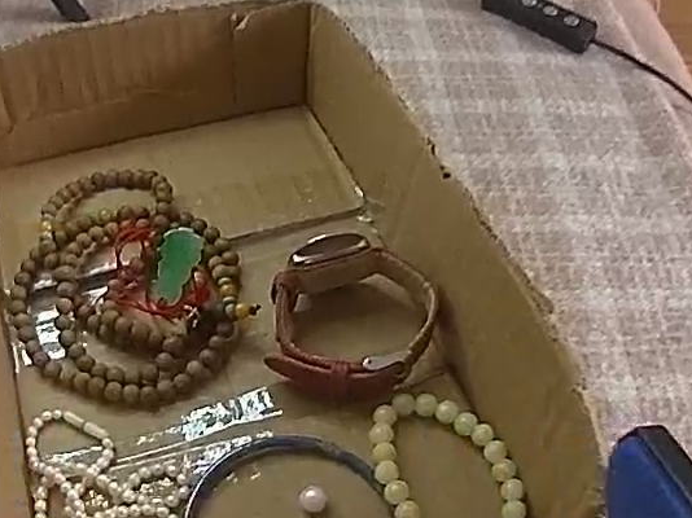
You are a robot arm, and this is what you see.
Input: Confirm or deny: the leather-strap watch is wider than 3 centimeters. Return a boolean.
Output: true
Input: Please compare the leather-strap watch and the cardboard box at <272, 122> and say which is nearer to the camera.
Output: leather-strap watch
